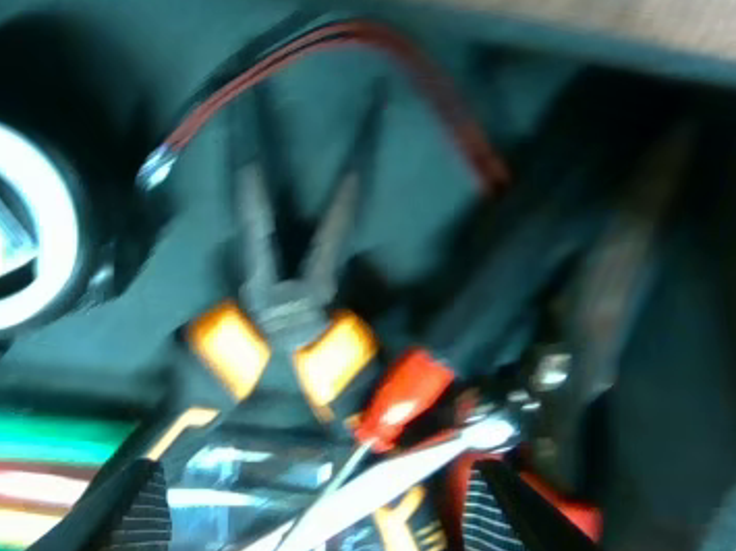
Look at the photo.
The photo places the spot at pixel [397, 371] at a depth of 14.8 centimetres.
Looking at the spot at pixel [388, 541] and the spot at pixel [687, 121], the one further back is the spot at pixel [388, 541].
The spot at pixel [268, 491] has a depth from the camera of 17.9 centimetres.
